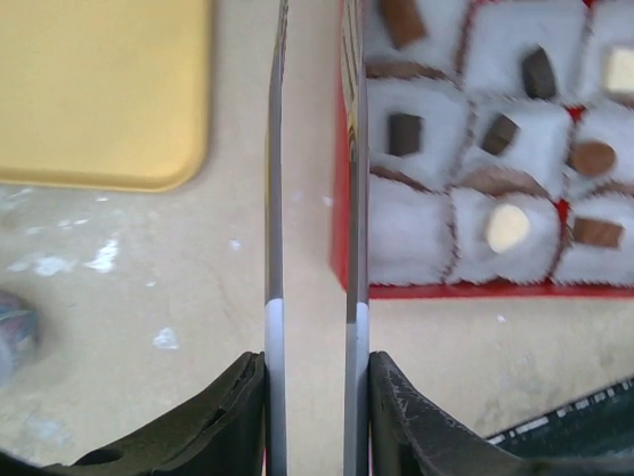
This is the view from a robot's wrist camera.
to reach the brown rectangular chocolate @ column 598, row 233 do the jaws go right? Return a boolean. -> true
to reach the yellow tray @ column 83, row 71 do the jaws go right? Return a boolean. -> false
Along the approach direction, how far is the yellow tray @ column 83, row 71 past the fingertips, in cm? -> Around 21.5 cm forward.
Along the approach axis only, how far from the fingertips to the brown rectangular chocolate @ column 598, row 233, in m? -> Close to 0.188 m.
